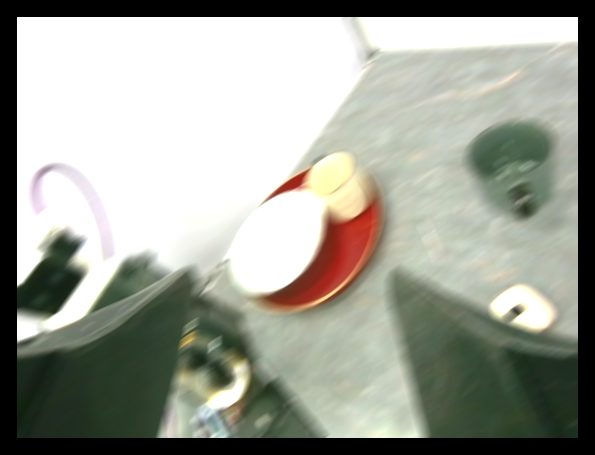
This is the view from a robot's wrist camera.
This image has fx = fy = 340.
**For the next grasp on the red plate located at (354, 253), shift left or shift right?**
right

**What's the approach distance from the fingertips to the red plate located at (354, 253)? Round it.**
around 25 cm

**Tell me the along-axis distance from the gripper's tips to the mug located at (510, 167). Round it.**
around 28 cm

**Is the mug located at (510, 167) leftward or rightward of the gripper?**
right

